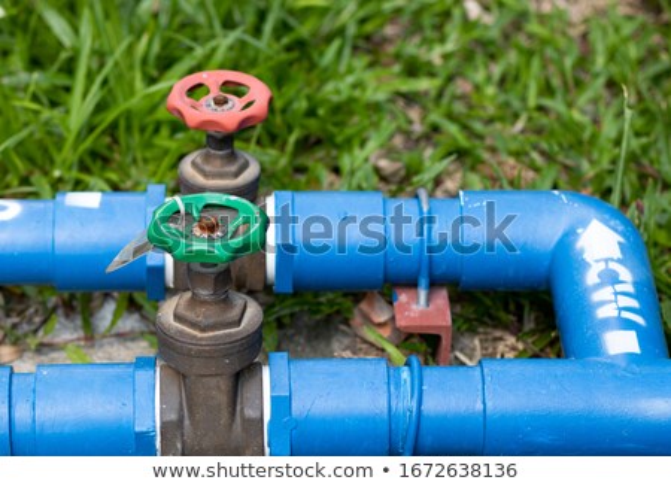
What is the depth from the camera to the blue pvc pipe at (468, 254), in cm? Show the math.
Opposite edges: (267, 274), (652, 274)
Physical size across the view ≈ 26.9 cm
Apparent size = 652 − 267 = 385 px
Focal length ≈ 1960 px
Distance = focal length × physical size / apparent size = 1960 × 26.9 / 385 = 136.9 cm
